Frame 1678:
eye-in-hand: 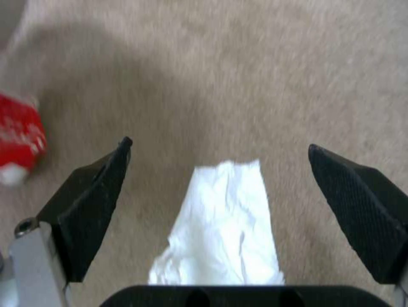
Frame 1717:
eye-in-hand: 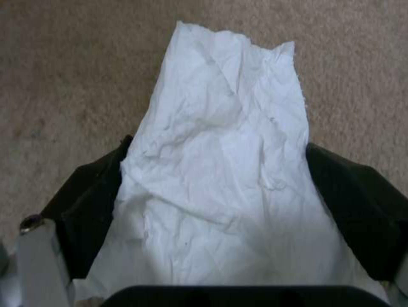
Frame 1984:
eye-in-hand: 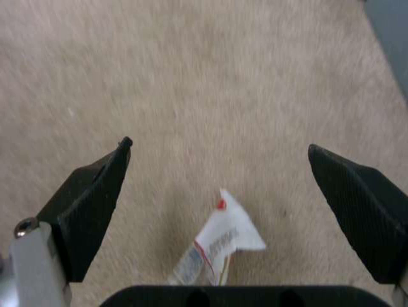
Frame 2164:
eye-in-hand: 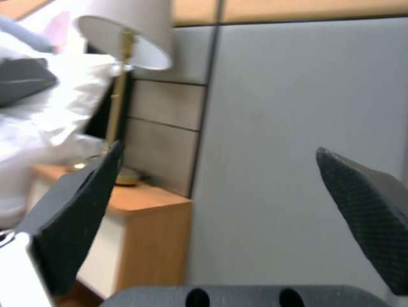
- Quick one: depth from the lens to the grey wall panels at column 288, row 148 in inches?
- approximately 23.5 inches
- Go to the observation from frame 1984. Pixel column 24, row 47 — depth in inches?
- approximately 8.0 inches
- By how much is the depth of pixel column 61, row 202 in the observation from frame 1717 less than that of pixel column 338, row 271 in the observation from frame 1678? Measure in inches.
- 3.6 inches
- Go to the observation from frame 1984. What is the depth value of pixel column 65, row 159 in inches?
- approximately 7.4 inches
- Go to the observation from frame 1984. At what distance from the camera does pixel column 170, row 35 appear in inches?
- approximately 10.0 inches
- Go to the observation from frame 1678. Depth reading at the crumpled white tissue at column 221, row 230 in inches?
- approximately 7.1 inches
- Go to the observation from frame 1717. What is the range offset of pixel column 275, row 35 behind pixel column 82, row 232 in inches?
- approximately 3.2 inches
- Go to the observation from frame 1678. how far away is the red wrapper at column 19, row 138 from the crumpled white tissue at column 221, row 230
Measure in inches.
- approximately 8.8 inches
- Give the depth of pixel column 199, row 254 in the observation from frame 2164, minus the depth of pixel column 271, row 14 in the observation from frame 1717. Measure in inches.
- 21.3 inches
